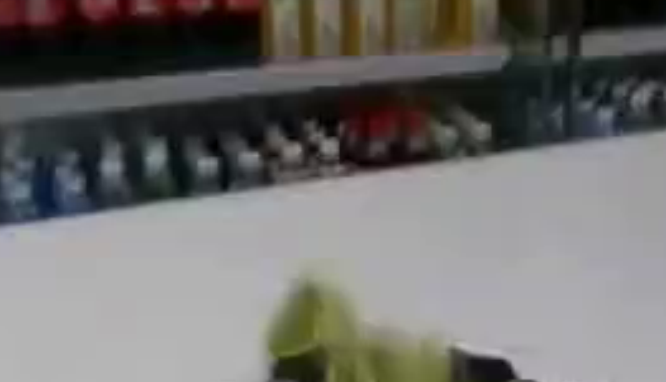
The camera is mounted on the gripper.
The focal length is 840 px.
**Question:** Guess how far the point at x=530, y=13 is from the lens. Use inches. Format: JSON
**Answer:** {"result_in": 55.6}

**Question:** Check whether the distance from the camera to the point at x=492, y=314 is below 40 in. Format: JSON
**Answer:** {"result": true}

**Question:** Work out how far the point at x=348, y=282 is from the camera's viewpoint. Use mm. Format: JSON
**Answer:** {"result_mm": 488}

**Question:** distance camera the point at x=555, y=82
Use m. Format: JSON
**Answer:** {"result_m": 1.437}

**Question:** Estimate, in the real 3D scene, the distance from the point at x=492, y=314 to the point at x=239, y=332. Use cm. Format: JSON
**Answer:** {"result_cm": 13.5}

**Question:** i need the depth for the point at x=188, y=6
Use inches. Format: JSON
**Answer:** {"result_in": 50.7}

